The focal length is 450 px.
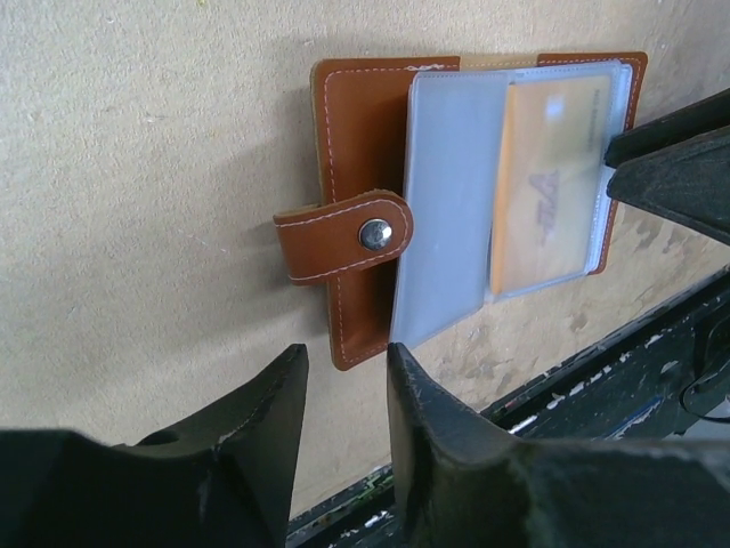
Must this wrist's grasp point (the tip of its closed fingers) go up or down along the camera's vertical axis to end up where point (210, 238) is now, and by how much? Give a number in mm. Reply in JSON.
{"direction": "up", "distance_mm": 38}

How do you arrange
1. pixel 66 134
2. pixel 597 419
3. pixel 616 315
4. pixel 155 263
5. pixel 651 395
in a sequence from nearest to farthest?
pixel 66 134, pixel 155 263, pixel 616 315, pixel 597 419, pixel 651 395

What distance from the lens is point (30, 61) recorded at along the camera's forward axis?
0.108 meters

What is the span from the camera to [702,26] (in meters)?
0.206

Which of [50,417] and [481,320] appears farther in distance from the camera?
[481,320]

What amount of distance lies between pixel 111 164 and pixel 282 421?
0.289 feet

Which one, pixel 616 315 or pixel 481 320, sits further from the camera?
pixel 616 315

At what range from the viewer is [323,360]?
0.598 feet

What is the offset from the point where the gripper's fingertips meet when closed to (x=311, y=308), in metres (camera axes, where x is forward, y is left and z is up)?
(0.022, 0.014, 0.013)

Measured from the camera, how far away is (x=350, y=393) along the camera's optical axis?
19.6 centimetres

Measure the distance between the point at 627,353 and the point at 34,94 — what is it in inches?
12.69

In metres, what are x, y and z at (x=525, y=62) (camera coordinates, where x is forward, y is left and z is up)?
(0.171, -0.060, 0.084)

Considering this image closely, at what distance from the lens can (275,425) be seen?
0.279ft

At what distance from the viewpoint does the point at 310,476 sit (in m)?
0.205

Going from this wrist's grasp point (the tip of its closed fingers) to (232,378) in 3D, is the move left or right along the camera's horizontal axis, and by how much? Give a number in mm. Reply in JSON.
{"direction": "left", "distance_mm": 44}

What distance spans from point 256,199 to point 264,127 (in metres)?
0.023

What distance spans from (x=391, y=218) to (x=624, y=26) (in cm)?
14.8

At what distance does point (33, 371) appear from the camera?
13.5cm

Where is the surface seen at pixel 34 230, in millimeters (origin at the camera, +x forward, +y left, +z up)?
(121, 93, 13)

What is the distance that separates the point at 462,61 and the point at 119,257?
0.133 metres

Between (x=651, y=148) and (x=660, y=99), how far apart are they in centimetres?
5.4

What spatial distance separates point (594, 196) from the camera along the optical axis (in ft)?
0.654

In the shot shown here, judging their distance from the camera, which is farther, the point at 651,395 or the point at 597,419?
the point at 651,395

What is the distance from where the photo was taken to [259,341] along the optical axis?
0.166 metres

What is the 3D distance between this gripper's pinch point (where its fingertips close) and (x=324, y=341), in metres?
0.033

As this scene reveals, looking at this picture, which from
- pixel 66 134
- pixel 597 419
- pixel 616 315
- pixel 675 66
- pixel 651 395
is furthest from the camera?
pixel 651 395

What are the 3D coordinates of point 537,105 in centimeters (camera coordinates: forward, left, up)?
(16.6, -6.3, 6.5)
